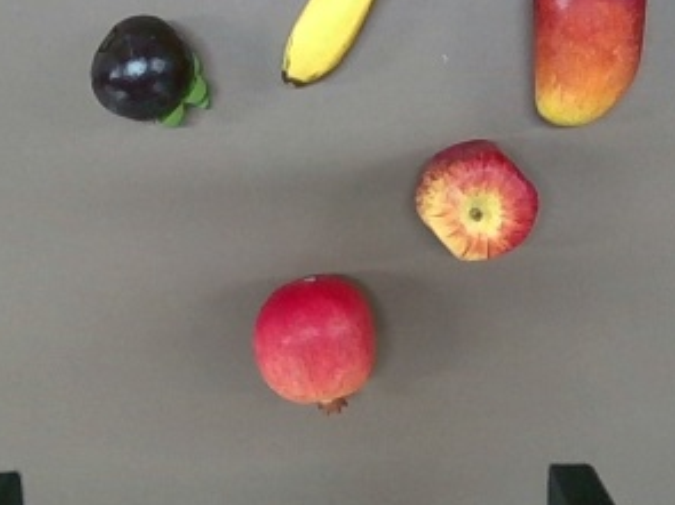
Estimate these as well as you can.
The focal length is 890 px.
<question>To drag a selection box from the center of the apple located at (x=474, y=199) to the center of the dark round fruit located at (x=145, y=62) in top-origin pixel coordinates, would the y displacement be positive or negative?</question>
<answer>Negative</answer>
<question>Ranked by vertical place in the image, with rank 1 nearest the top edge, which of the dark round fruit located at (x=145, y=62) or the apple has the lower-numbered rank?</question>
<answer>The dark round fruit</answer>
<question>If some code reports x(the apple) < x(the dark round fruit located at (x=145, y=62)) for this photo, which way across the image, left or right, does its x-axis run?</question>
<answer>Left</answer>
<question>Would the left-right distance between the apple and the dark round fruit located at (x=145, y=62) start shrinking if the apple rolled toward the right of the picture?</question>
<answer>No</answer>
